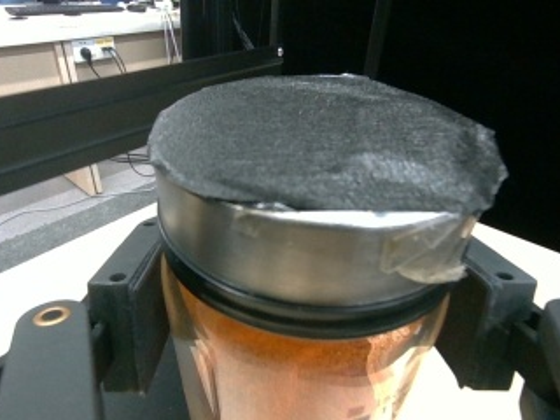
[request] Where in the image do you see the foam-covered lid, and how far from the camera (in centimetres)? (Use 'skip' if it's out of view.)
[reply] (324, 139), 7.0 centimetres
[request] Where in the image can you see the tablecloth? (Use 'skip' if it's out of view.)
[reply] skip
